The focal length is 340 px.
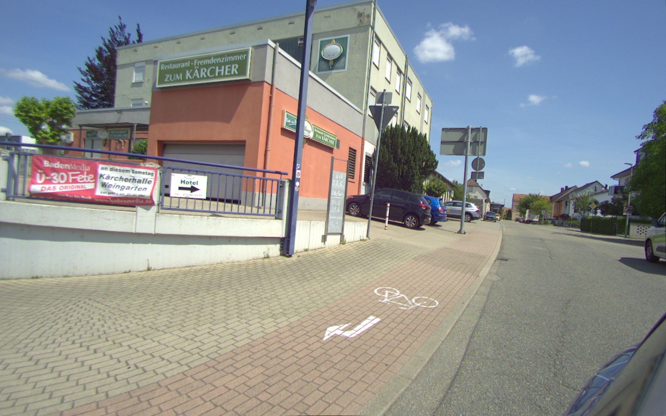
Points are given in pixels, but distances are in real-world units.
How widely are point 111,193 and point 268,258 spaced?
2.94m

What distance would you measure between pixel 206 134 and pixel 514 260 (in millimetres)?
10555

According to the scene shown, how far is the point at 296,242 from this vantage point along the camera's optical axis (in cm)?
746

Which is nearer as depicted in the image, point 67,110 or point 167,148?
point 167,148

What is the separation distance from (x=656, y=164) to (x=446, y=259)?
65.7 feet

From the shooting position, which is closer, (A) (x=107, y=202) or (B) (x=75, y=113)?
(A) (x=107, y=202)

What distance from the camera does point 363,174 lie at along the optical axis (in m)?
19.5

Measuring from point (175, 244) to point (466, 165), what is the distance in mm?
13267

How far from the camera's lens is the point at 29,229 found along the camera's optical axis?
19.1ft

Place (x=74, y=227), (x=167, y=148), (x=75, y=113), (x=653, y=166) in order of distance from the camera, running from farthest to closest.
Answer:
1. (x=75, y=113)
2. (x=653, y=166)
3. (x=167, y=148)
4. (x=74, y=227)

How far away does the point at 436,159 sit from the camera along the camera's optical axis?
19628 mm

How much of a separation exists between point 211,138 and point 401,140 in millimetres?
11147

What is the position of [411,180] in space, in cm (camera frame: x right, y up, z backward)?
(468, 128, -1931)

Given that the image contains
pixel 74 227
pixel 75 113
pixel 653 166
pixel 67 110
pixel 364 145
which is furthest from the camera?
pixel 75 113

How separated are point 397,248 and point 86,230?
647 cm

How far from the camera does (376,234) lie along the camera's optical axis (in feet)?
34.0

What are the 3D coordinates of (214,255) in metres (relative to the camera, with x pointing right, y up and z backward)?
(-2.14, -0.93, -6.46)

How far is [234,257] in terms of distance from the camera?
6.62 m

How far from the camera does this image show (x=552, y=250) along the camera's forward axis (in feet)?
39.1

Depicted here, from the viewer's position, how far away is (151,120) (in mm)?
13562

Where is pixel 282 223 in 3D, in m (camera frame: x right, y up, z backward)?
(-0.95, -0.38, -7.09)

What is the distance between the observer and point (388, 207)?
1455 centimetres

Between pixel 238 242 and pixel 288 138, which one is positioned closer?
pixel 238 242
